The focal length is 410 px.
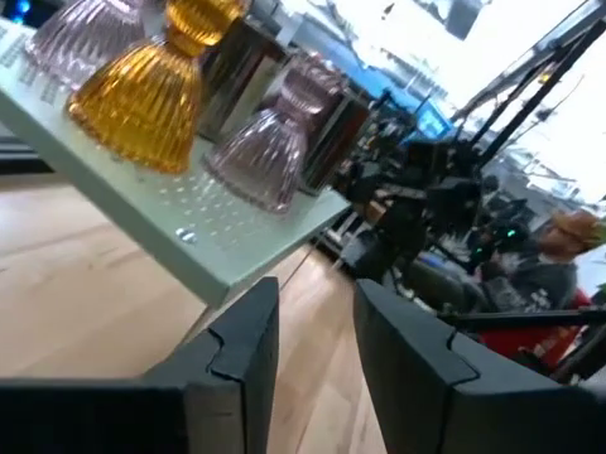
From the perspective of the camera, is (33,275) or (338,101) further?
(338,101)

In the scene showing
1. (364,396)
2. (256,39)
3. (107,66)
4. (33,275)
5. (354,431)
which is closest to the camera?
(107,66)

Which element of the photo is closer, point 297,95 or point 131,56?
point 131,56

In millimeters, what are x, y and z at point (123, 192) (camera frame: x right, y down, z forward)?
(-75, -14, 166)

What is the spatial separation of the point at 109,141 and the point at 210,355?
161mm

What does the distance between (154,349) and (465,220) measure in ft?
1.354

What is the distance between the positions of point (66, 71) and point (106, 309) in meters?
0.170

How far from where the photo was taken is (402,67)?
311.8 centimetres

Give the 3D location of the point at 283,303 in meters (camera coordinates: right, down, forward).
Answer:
(-0.023, 0.088, 0.472)

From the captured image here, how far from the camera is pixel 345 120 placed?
353mm

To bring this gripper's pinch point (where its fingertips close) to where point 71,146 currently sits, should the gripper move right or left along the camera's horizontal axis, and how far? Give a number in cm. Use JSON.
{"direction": "left", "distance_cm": 10.4}

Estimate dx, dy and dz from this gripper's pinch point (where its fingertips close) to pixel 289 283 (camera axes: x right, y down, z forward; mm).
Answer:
(-21, 52, 419)

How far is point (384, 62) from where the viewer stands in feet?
10.300

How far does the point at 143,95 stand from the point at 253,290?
145 millimetres

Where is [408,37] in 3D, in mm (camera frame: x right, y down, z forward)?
(770, -1396, 3053)

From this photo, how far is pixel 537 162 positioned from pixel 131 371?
3.165 m

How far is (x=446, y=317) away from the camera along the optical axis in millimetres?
738

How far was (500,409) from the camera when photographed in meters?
0.047

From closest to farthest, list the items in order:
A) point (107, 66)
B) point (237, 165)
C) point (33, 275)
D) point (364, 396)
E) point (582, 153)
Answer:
point (107, 66) → point (237, 165) → point (33, 275) → point (364, 396) → point (582, 153)

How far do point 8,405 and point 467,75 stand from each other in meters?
3.437

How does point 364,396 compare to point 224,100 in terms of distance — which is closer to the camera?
point 224,100

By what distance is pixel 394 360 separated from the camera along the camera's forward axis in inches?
3.04

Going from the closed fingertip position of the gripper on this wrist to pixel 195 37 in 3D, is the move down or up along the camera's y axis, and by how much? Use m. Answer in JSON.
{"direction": "up", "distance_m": 0.116}

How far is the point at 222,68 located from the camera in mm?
313

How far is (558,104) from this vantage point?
278.2 centimetres

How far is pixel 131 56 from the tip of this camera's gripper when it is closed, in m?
0.167

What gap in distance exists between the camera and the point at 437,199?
1.807ft
